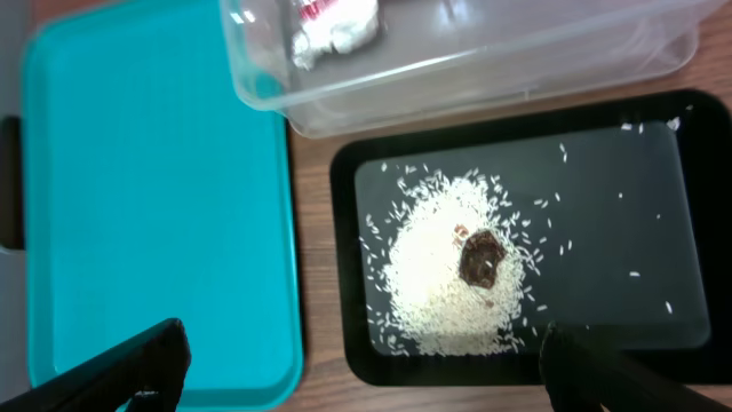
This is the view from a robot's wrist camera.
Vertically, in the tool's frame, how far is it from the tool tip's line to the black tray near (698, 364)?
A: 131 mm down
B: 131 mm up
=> A
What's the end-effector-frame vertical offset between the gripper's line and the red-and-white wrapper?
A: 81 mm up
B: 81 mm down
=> A
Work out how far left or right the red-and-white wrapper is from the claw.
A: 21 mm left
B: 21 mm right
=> A
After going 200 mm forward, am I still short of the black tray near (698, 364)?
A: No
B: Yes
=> A
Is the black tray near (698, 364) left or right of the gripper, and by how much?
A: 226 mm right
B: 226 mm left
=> A
